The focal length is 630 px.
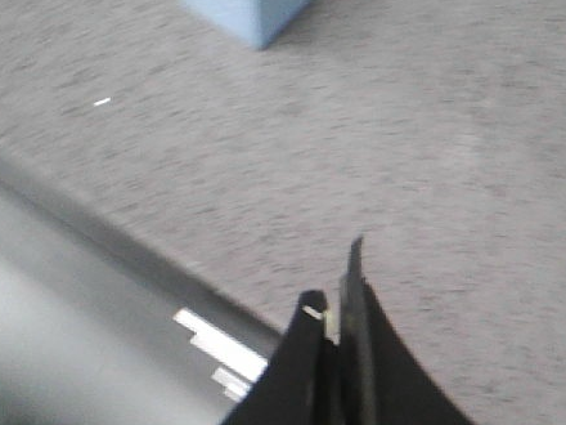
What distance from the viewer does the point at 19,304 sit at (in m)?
1.222

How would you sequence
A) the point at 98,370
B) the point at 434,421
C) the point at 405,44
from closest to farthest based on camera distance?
the point at 434,421 → the point at 405,44 → the point at 98,370

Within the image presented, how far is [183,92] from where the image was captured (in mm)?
358

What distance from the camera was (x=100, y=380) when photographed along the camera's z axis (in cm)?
116.5

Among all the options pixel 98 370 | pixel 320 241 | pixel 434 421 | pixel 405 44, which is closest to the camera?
pixel 434 421

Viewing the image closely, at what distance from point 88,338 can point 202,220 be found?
94.6 cm

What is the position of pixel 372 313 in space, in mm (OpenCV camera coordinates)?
(14, 16, 103)

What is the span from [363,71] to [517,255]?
0.134 meters

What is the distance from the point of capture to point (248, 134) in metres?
0.345

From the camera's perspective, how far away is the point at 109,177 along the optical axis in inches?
13.28

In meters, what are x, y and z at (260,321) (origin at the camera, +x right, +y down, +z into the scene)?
(-0.010, 0.051, 0.309)

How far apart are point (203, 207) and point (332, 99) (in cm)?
9.4

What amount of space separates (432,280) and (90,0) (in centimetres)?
26.3

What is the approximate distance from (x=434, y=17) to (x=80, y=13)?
214 millimetres

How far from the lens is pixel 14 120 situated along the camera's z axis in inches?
13.94

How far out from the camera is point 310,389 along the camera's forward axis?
0.082 m

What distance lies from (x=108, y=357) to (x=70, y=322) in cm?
10.0

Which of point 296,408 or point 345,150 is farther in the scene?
point 345,150

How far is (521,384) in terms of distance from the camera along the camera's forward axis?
284 millimetres

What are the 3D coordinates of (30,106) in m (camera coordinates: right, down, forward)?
(-0.139, -0.059, 0.358)

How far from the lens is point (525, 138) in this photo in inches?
13.24

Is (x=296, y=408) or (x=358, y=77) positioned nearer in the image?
(x=296, y=408)

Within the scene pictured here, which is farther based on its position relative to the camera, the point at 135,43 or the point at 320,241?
the point at 135,43
